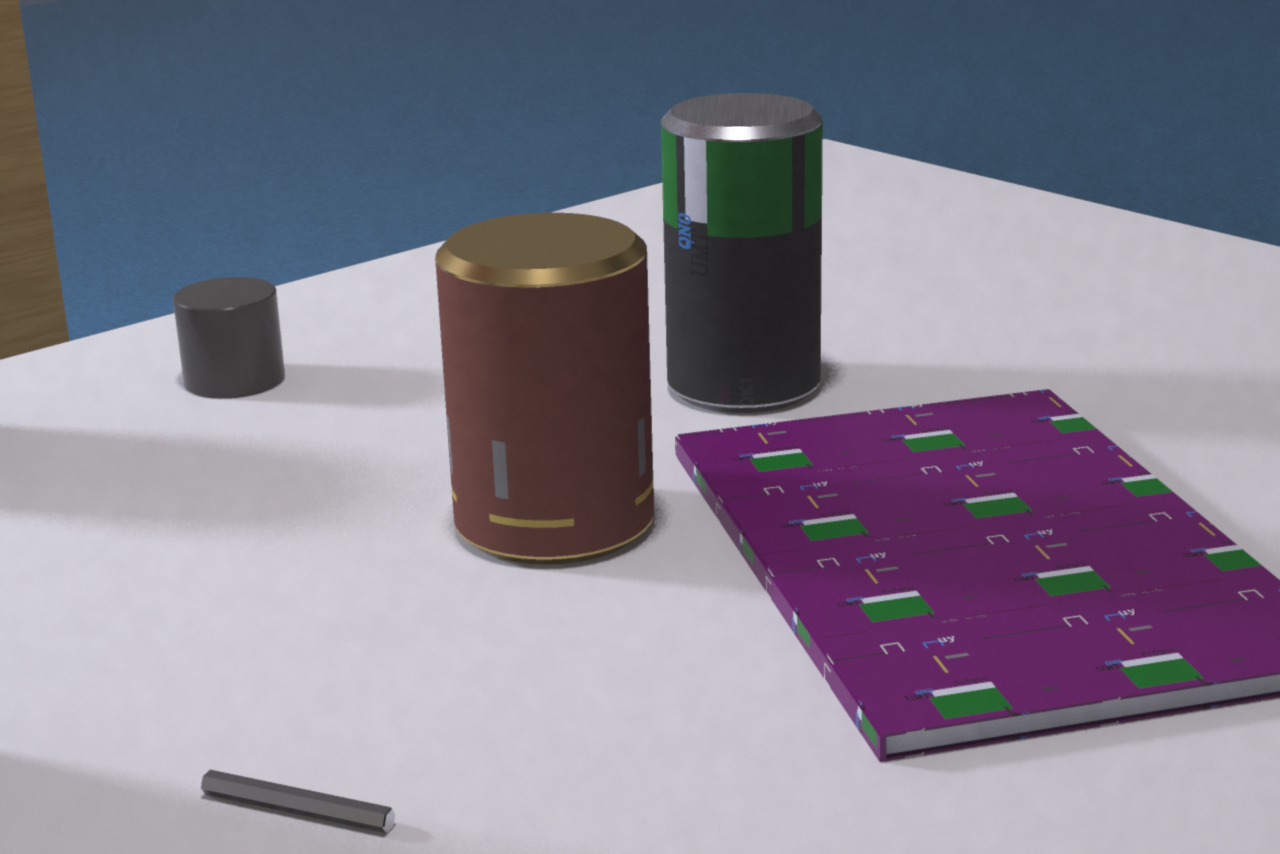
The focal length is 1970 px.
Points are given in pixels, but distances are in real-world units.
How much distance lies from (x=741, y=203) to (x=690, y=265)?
3.6 centimetres

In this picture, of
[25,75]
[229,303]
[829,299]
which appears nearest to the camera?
[229,303]

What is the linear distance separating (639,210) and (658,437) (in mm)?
325

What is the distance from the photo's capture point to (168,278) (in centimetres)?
299.2

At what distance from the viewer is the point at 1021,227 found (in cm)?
105.3

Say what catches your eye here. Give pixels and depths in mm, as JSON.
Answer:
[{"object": "book", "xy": [988, 571], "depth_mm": 665}]

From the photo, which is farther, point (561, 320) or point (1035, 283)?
point (1035, 283)

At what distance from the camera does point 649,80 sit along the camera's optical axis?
4.137 metres

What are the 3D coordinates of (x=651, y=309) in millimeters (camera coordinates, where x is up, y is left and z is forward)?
(57, -6, 948)

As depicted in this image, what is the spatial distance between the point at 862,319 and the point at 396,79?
11.205 ft

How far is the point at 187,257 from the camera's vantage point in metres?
3.087

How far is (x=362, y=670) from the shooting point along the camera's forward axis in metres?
0.633

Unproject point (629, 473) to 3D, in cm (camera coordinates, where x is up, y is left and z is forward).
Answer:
(-1.6, 0.4, 69.6)

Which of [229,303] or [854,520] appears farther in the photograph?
[229,303]

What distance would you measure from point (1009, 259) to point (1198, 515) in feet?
1.066

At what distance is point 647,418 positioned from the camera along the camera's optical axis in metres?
0.702

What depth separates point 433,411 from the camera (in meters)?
0.836

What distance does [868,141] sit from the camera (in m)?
3.626
